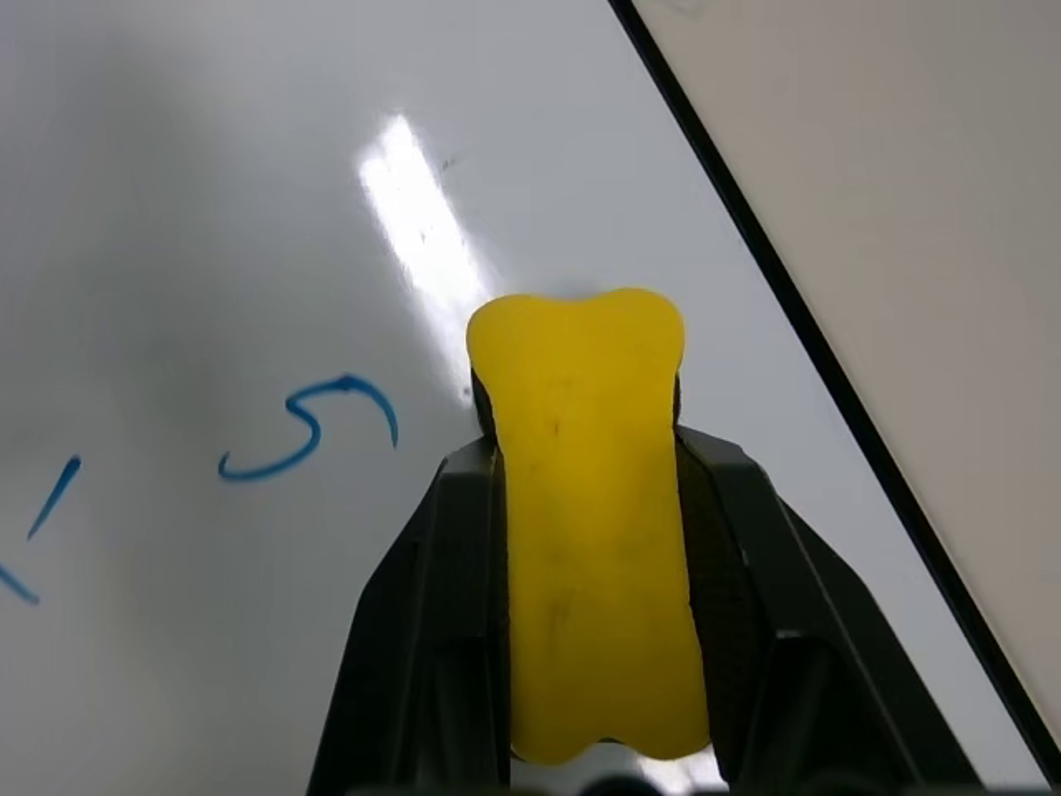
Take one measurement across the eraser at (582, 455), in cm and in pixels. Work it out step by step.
Real size ≈ 6.0 cm
Edges: (573, 300), (600, 740)
Apparent size = sqrt((600 - 573)^2 + (740 - 300)^2) = 441 px
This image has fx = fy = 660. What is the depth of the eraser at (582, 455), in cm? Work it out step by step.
Depth = focal length * real size / apparent size = 660 * 6.0 / 441 = 9.0 cm
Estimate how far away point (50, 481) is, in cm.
11.9
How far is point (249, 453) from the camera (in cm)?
12.3
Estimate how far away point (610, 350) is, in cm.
9.7
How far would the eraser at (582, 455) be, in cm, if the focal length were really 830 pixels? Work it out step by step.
Depth = focal length * real size / apparent size = 830 * 6.0 / 441 = 11.3 cm
